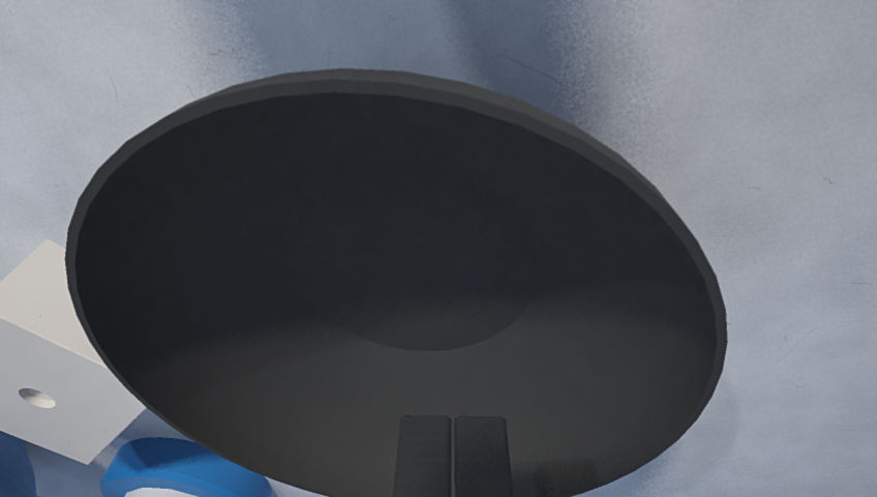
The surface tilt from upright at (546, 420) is 41 deg.
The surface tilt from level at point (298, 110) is 45 deg.
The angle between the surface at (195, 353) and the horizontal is 52 deg.
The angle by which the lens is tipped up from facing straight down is 41 deg.
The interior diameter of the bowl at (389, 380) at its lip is 15 cm.
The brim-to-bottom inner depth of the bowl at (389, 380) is 4 cm.
